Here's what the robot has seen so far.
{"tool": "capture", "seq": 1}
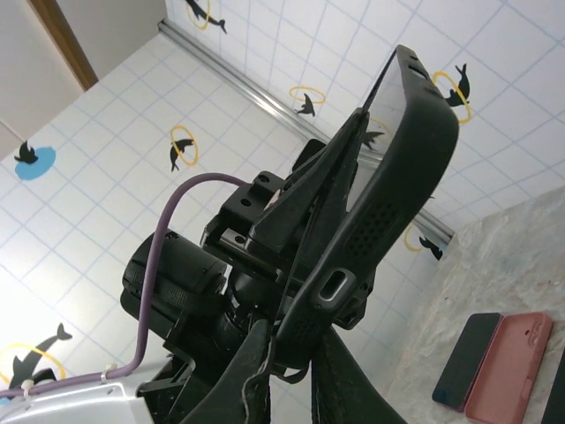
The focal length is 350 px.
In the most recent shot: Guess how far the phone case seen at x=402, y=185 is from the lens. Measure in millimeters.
56 millimeters
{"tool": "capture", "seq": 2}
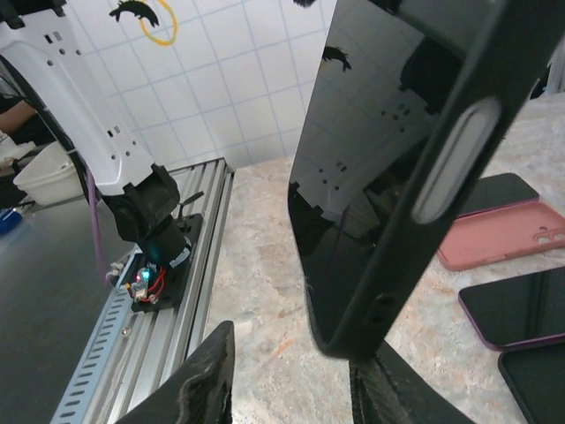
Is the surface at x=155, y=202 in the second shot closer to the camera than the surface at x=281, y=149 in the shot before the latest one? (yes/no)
Yes
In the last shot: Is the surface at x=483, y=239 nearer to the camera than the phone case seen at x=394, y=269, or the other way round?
The phone case seen at x=394, y=269
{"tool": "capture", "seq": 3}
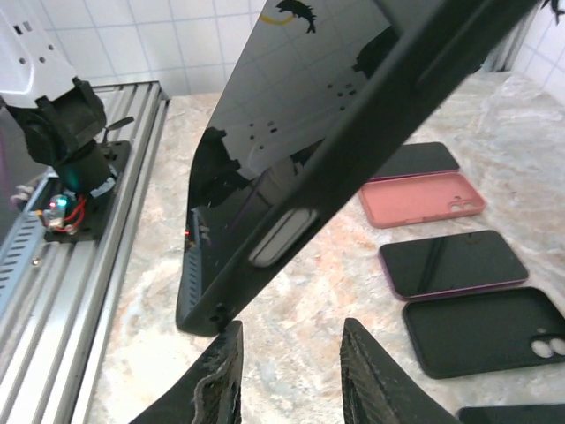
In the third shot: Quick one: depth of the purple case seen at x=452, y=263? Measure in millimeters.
373 millimeters
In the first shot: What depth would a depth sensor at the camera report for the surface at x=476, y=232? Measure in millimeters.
740 millimeters
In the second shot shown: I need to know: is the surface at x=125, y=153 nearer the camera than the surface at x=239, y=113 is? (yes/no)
Yes
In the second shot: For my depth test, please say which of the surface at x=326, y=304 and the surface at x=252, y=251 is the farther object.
The surface at x=252, y=251
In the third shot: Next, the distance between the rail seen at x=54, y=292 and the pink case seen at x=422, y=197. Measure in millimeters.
452 millimeters
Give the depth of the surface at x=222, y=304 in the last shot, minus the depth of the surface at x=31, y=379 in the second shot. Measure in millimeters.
-336 millimeters
